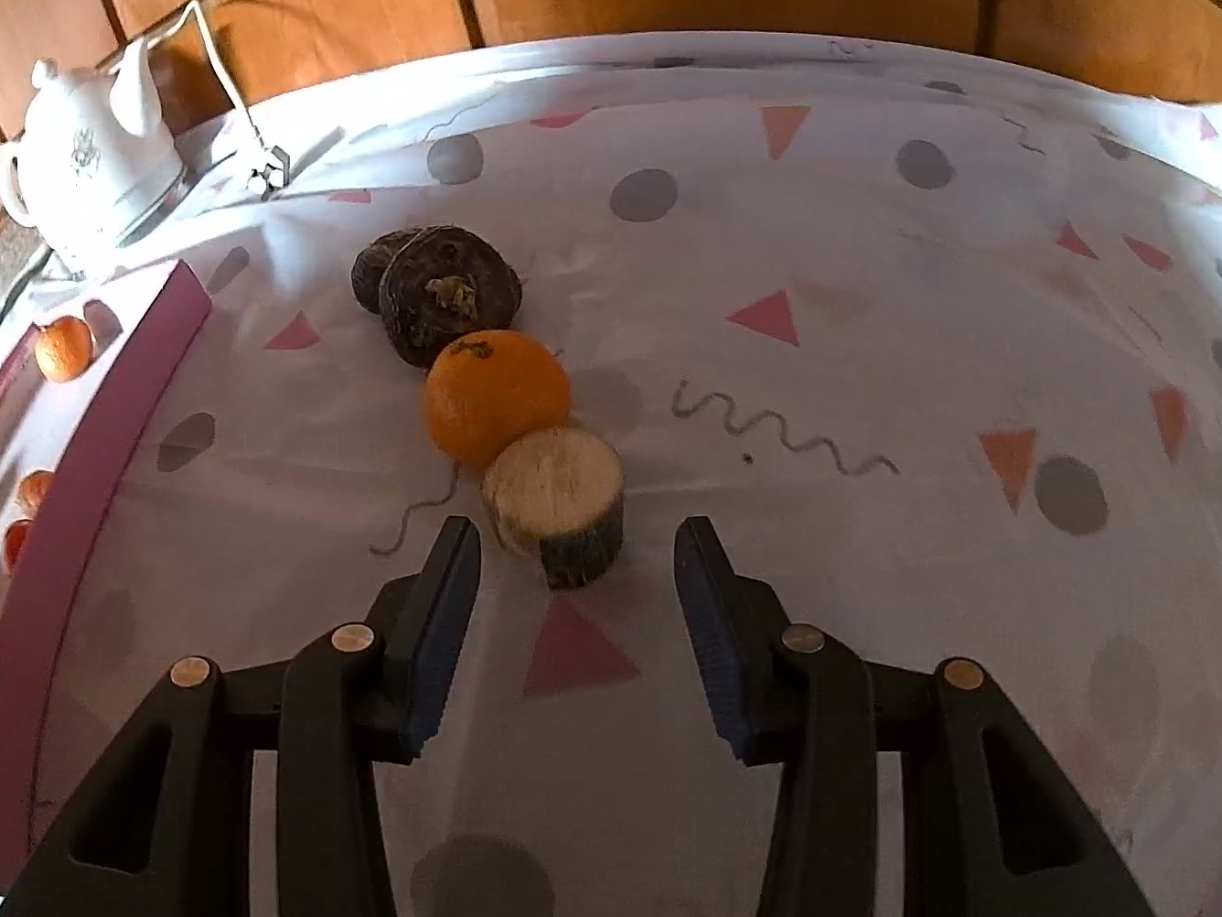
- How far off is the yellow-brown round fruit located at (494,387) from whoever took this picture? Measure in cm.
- Around 14.2 centimeters.
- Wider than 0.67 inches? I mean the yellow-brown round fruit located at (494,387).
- Yes
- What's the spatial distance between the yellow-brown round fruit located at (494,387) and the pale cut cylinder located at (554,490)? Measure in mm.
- Estimated: 33 millimeters.
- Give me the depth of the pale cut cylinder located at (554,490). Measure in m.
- The depth is 0.125 meters.
